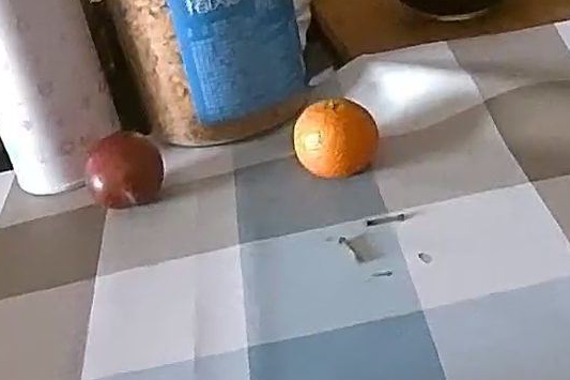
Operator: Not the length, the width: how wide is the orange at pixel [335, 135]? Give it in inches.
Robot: Best guess: 1.5 in.
